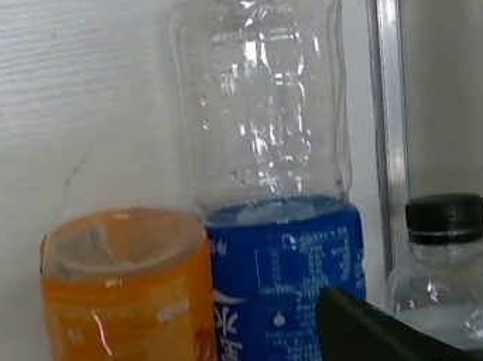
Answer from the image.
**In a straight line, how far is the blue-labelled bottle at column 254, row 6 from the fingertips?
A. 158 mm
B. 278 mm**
A

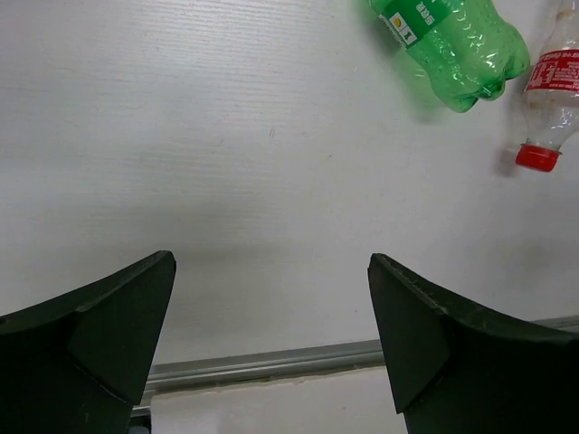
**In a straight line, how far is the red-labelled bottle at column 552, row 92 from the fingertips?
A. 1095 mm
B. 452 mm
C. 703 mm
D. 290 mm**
D

